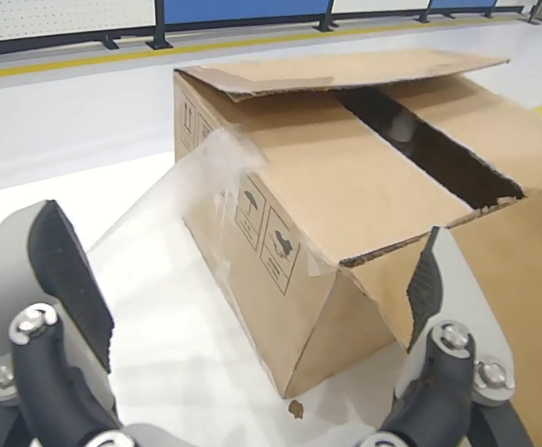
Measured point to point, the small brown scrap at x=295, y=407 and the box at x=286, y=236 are 15 centimeters apart.
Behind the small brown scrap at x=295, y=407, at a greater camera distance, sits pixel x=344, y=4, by 280 centimeters.
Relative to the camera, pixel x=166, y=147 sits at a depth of 156 centimeters.
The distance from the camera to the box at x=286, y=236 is 22 centimeters.
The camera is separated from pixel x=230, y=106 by 28 centimeters.
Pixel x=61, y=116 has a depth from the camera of 159 centimeters.
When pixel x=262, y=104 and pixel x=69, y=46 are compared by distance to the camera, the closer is pixel x=262, y=104.
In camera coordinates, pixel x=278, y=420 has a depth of 28 centimeters.
